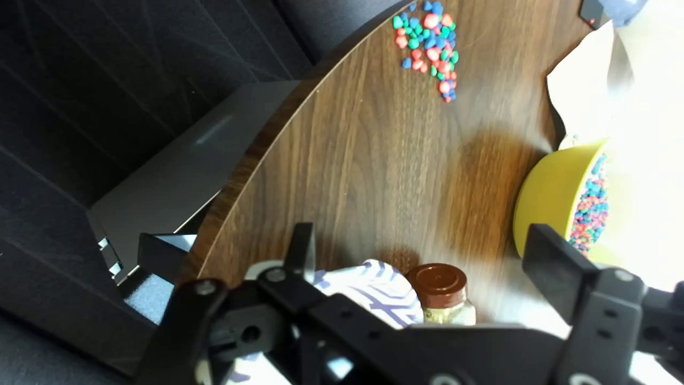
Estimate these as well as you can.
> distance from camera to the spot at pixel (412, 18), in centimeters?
25.4 centimeters.
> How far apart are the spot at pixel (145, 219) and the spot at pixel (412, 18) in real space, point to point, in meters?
0.676 meters.
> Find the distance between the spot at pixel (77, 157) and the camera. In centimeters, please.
100.9 centimeters.
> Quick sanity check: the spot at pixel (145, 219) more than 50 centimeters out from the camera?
Yep.
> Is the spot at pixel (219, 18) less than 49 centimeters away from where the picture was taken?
Nope.
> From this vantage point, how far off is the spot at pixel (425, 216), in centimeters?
30.5 centimeters.
